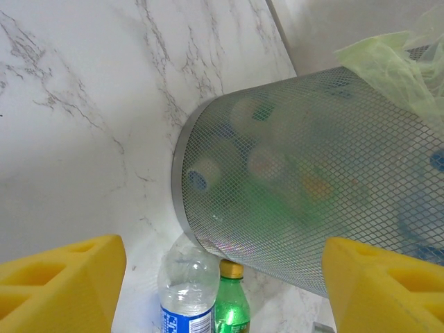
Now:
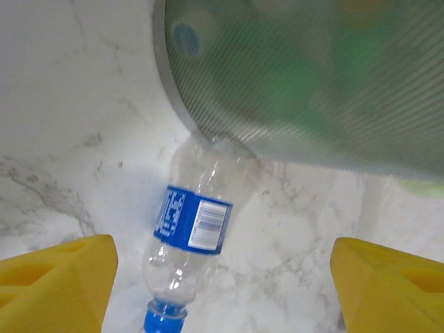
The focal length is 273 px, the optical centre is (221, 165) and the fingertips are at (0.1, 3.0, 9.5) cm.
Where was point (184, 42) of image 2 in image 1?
[196, 182]
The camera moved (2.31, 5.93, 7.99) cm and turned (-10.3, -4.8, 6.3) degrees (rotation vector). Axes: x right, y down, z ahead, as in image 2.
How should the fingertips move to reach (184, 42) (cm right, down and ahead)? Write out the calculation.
Match in image 1: (196, 182)
Lens distortion: small
Corrected for the turn = (196, 182) rotated by (10.3, 4.8, -6.3) degrees = (218, 134)
Disparity in y = 134 - 42 = 92 px
Pixels from centre = 134 - 165 = -31 px
Depth = (focal length * move down - pixels from centre * move ahead) / disparity = (273 * 5.93 - (-31) * 7.99) / 92 = (1618.89 - (-247.69)) / 92 = 1866.58 / 92 = 20.3 cm
Right of the camera = (x - centre x) * depth / focal length = (184 - 221) * 20.3 / 273 = -2.8 cm
Down from the camera = (y - centre y) * depth / focal length = (42 - 165) * 20.3 / 273 = -9.1 cm
Offset = (right, down, depth) - fingertips = (-2.8, -9.1, 20.3) - (0.1, 3.0, 9.5) = (-2.9, -12.1, 10.8) cm
Would the fingertips close on that exact spot? no
